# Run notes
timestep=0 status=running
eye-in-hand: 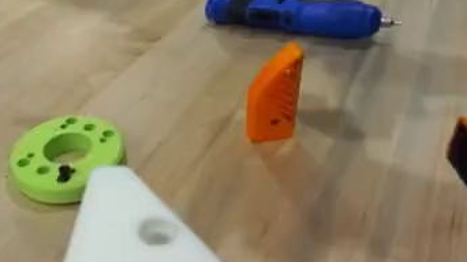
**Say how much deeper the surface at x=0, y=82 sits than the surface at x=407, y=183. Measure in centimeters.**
Roughly 8.8 centimetres

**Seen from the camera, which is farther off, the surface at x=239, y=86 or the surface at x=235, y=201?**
The surface at x=239, y=86

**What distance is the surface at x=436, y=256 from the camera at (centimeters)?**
Roughly 35.7 centimetres

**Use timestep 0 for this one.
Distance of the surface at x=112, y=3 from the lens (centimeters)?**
Roughly 64.6 centimetres

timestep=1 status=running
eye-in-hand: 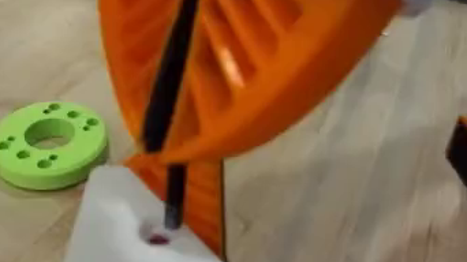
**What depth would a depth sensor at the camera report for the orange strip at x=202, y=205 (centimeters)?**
Roughly 11.7 centimetres

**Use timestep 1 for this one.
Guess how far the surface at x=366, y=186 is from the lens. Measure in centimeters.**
Roughly 41.8 centimetres

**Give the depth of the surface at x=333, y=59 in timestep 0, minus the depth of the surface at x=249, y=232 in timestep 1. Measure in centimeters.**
19.3 centimetres

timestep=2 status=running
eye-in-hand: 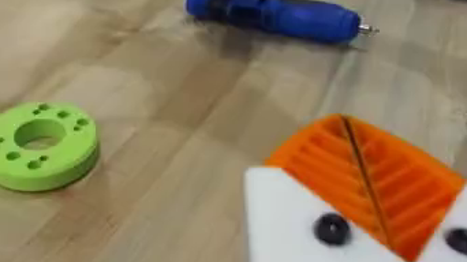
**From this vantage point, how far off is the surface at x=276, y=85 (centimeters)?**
Roughly 51.4 centimetres

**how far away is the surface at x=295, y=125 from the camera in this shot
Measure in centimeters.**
Roughly 46.7 centimetres

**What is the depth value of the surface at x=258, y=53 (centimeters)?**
Roughly 55.8 centimetres

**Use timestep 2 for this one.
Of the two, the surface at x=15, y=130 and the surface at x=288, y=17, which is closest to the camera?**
The surface at x=15, y=130

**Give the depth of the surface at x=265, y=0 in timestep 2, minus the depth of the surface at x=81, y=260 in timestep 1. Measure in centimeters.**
47.1 centimetres

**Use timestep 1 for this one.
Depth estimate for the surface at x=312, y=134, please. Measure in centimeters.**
Roughly 46.2 centimetres

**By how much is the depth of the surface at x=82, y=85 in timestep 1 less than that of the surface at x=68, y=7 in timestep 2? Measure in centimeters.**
11.2 centimetres

